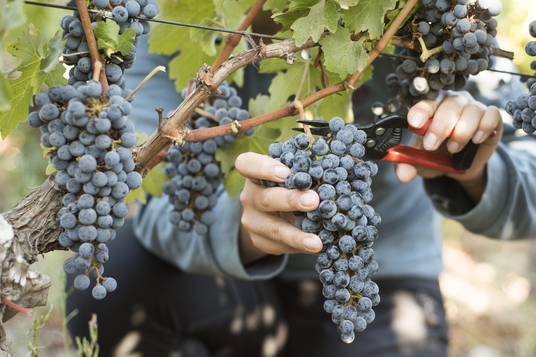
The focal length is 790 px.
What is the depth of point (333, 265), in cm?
61.5
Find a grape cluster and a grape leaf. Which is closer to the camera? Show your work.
Grape cluster: pixel (338, 219), depth: about 59.3 cm
Grape leaf: pixel (186, 9), depth: about 75.5 cm
Comparison: 59.3 < 75.5
Answer: grape cluster
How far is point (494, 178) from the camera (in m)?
0.910
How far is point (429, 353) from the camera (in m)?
1.048
